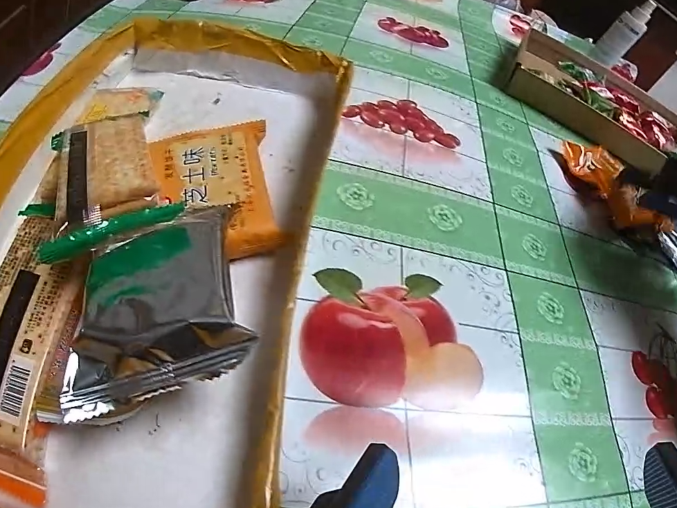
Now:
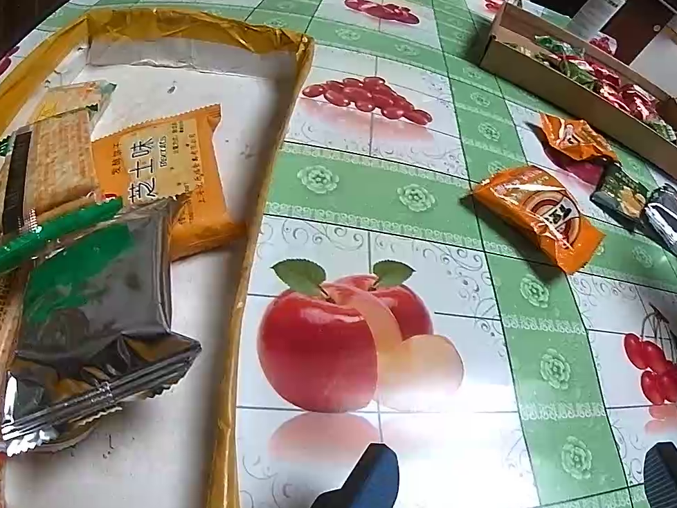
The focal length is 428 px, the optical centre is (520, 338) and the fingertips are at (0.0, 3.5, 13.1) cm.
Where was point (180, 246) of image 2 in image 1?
[232, 249]
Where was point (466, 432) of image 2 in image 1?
[482, 433]
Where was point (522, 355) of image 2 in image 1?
[537, 366]
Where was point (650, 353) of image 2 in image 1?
[656, 370]
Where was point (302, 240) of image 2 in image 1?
[341, 251]
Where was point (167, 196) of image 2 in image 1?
[222, 203]
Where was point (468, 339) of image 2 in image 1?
[489, 349]
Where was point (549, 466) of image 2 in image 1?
[557, 467]
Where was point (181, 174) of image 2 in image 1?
[232, 184]
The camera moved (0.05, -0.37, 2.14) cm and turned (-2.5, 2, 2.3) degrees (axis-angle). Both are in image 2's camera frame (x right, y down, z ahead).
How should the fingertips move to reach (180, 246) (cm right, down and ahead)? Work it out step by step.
Match in image 1: (232, 249)
Lens distortion: too large to triangulate
Depth ≈ 12.9 cm
Right of the camera ≈ -13.7 cm
Down from the camera ≈ -3.7 cm
Offset = (right, down, depth) - fingertips = (-13.7, -3.7, 12.9) - (0.0, 3.5, 13.1) = (-13.7, -7.2, -0.2) cm
Between the fingers? no
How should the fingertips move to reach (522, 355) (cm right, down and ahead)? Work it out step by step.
Match in image 1: (537, 366)
Lens distortion: small
Corrected for the turn = (537, 366) rotated by (2.5, -2, -2.3) degrees = (523, 347)
Disparity in y = 347 - 355 = -8 px, too small to triangulate
Depth ≈ 21.8 cm
Right of the camera = (x - centre x) · depth / focal length = (522 - 520) · 21.8 / 428 = 0.1 cm
Down from the camera = (y - centre y) · depth / focal length = (355 - 338) · 21.8 / 428 = 0.9 cm
Offset = (right, down, depth) - fingertips = (0.1, 0.9, 21.8) - (0.0, 3.5, 13.1) = (0.1, -2.6, 8.7) cm
Between the fingers? no
